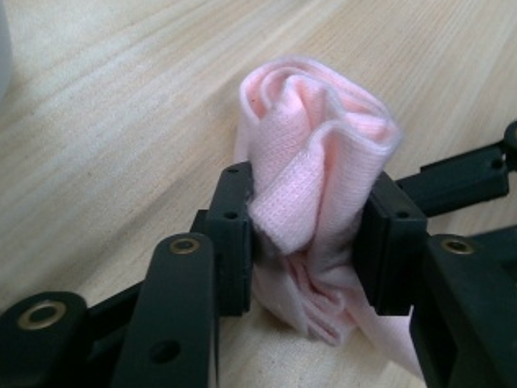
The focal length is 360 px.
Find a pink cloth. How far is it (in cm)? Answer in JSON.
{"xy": [318, 131], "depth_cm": 8.9}
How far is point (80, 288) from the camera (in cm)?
8.9
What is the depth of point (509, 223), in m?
0.168
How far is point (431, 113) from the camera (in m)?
0.165
